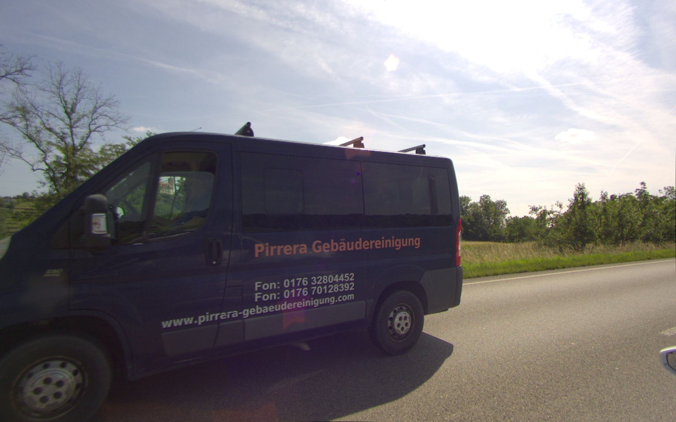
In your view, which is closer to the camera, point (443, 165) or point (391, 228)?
point (391, 228)

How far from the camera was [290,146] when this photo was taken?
10.7ft

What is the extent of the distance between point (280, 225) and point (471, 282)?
8.95ft

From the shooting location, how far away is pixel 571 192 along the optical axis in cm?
2241

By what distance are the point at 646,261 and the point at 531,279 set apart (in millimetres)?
7290

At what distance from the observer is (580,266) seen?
34.9 ft

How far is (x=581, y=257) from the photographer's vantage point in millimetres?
12177

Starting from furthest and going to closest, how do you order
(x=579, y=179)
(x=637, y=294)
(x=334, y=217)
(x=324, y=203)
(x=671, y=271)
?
(x=579, y=179) > (x=671, y=271) > (x=637, y=294) > (x=324, y=203) > (x=334, y=217)

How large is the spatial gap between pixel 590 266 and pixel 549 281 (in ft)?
12.9

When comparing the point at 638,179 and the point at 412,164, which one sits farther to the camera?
the point at 638,179

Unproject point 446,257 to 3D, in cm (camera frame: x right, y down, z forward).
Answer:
(125, 51, 410)

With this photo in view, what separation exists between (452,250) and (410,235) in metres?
0.75

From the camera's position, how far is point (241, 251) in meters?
2.89

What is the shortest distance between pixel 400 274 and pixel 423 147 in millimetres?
1550

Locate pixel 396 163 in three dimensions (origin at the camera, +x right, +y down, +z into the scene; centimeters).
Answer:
(61, -52, 377)

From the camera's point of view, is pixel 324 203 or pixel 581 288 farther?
pixel 581 288

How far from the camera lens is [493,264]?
14.9 feet

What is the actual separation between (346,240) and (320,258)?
333 mm

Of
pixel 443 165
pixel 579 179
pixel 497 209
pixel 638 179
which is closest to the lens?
pixel 443 165

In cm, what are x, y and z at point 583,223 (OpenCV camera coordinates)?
(1644, 61, 2344)

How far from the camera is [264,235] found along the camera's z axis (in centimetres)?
285

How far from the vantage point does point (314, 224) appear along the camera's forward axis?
3.27 meters

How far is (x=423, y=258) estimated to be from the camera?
13.2 ft
